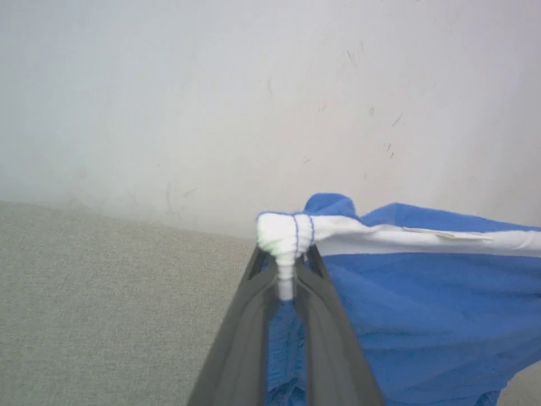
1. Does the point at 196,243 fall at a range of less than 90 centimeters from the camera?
Yes
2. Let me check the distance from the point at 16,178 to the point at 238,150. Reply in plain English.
About 36.8 centimeters.
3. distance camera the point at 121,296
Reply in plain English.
About 30.0 centimeters.
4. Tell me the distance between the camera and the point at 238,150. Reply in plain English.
The point at 238,150 sits about 51.6 centimeters away.
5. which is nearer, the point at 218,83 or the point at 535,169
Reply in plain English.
It's the point at 218,83.
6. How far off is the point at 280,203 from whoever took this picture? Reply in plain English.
I'd say 59.7 centimeters.
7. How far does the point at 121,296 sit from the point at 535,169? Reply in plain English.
Close to 94.7 centimeters.
